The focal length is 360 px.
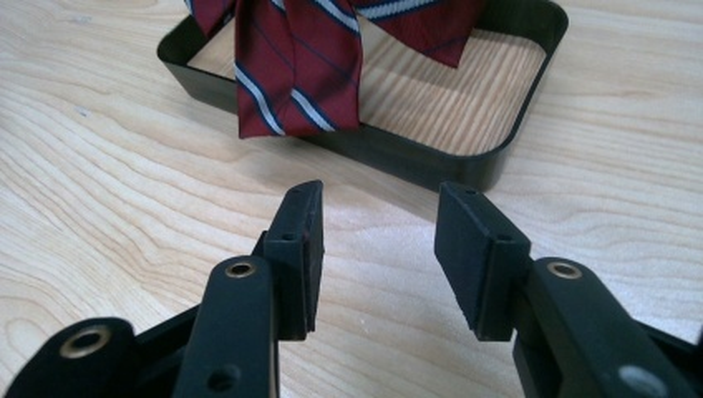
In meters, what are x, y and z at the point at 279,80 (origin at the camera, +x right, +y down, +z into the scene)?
(-0.031, -0.051, 0.156)

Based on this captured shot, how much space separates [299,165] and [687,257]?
15.8cm

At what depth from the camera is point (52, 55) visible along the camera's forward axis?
287 mm

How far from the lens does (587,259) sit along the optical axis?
0.432 feet

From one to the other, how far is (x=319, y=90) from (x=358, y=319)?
0.302 feet

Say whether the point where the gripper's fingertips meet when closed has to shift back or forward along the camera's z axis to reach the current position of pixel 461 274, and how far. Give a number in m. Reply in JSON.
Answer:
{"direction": "back", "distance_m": 0.025}

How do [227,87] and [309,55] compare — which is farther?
[227,87]

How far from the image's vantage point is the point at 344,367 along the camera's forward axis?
5.11 inches

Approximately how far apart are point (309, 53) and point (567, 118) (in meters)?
0.119

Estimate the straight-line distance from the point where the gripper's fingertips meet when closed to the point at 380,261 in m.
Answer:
0.039

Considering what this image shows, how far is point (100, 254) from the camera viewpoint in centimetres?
17.7

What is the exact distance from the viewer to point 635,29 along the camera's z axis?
18.2cm

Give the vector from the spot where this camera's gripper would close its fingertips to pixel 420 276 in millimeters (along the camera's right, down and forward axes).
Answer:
(18, 24, 28)

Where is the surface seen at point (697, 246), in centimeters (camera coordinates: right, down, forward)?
(12.3, 1.7, 12.7)

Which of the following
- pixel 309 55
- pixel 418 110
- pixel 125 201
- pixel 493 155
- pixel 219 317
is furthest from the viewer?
pixel 125 201

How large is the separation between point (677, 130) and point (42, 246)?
30.5 centimetres

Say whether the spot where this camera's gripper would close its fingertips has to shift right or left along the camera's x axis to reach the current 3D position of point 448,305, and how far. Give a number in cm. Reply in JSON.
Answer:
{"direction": "right", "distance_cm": 2.7}

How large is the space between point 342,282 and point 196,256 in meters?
0.071

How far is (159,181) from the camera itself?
0.193 meters

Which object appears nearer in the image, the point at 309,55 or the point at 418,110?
the point at 309,55

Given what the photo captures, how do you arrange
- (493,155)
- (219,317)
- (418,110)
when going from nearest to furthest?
(219,317) → (493,155) → (418,110)

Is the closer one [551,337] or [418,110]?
[551,337]

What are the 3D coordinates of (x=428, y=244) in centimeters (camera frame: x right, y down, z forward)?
(3.1, 1.9, 14.6)

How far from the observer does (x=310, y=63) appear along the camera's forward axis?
14.8 cm

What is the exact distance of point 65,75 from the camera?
268 millimetres

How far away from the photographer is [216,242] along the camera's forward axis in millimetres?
167

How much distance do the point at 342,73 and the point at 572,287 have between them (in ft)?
0.367
